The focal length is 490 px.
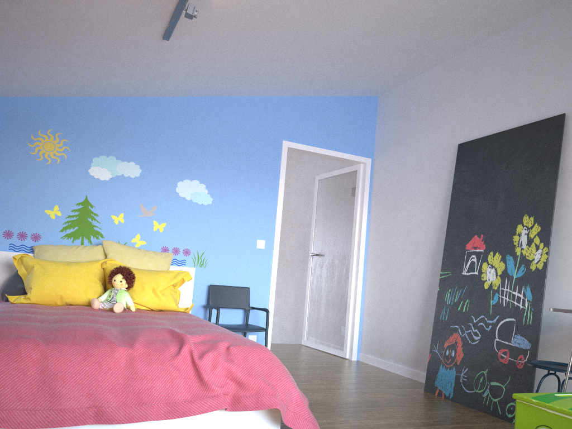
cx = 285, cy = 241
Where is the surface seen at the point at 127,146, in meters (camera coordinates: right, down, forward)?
(-1.36, -0.82, 4.26)

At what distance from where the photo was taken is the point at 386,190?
5.02m

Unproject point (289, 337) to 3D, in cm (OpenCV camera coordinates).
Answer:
(4, 131, 673)

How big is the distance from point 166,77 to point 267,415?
2.76 metres

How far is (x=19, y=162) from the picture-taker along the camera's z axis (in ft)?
12.9

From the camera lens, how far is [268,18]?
10.1 feet

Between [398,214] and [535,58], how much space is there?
5.85ft

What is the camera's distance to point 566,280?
3125 mm

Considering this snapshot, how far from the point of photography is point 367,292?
16.9 ft

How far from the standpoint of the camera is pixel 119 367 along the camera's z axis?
85.2 inches

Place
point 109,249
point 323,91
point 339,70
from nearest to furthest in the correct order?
point 109,249 < point 339,70 < point 323,91

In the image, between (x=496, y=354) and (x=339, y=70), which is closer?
(x=496, y=354)

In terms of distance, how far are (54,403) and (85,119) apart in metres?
2.81

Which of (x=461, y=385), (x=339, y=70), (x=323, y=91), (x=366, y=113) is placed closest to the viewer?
(x=461, y=385)

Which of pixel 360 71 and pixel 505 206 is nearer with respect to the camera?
pixel 505 206

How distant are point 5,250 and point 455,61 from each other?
403 centimetres

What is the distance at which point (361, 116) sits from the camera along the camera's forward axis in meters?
5.25

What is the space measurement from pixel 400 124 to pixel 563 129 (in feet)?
6.20

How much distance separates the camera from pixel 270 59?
380 centimetres

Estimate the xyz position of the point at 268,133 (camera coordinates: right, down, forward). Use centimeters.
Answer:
(-17, -105, 481)

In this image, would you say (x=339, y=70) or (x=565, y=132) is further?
(x=339, y=70)

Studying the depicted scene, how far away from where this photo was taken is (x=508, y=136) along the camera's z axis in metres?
3.62

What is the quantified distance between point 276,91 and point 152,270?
6.86 feet
